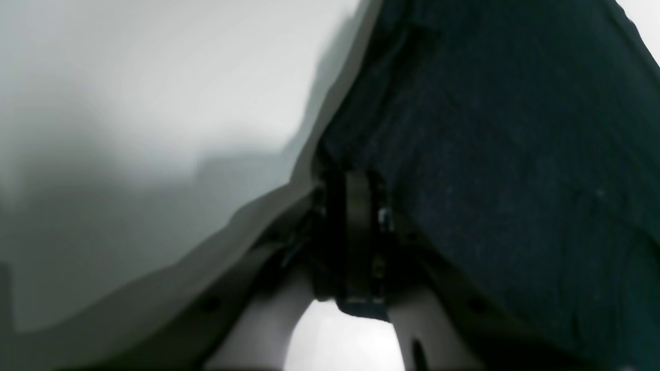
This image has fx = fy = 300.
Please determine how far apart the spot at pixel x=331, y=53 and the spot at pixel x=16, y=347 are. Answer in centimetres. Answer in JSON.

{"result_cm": 14.7}

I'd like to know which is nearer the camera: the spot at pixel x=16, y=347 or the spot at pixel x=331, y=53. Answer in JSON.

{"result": "spot at pixel x=16, y=347"}

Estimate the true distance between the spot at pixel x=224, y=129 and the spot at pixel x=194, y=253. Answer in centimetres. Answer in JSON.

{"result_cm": 4.6}

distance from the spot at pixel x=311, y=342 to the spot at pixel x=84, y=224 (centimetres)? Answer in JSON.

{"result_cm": 8.6}

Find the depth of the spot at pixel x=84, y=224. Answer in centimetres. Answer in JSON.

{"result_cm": 9.8}

